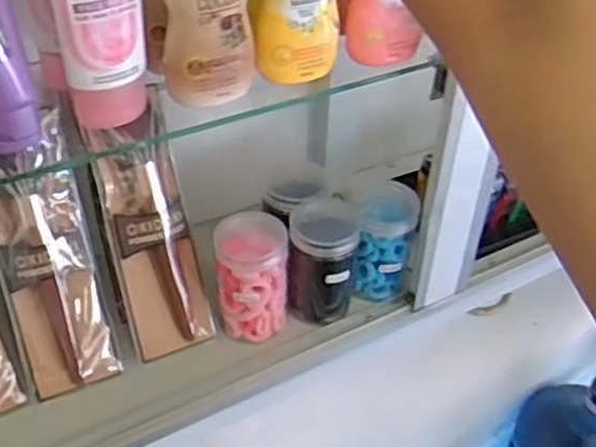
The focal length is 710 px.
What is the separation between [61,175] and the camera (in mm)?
494

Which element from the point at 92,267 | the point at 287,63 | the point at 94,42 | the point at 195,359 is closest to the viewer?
the point at 94,42

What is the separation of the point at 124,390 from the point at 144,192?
0.153 m

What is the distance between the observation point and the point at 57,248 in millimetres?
499

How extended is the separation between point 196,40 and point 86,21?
0.062m

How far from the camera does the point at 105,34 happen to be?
1.216 ft

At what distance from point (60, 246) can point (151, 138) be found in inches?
3.93

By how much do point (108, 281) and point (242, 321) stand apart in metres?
0.105

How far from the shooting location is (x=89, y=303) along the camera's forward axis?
0.516 meters

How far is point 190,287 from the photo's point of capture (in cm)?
55.3

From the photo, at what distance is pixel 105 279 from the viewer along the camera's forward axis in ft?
1.735

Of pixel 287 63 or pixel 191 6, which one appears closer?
pixel 191 6

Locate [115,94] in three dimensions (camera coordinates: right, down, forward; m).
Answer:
(-0.105, -0.074, 0.410)

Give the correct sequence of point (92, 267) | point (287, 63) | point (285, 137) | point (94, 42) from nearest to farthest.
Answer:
point (94, 42), point (287, 63), point (92, 267), point (285, 137)

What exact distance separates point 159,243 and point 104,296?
0.181ft

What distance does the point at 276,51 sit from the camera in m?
0.433

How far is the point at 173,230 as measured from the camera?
53.5 centimetres

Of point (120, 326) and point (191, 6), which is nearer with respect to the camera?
point (191, 6)

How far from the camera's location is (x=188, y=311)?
553mm

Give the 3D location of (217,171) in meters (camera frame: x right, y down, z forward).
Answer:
(-0.071, -0.046, 0.632)

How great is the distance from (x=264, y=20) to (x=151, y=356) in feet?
0.887

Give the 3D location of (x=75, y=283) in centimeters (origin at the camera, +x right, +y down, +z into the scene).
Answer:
(-15.8, 4.3, 51.0)

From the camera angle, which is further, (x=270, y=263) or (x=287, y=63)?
(x=270, y=263)
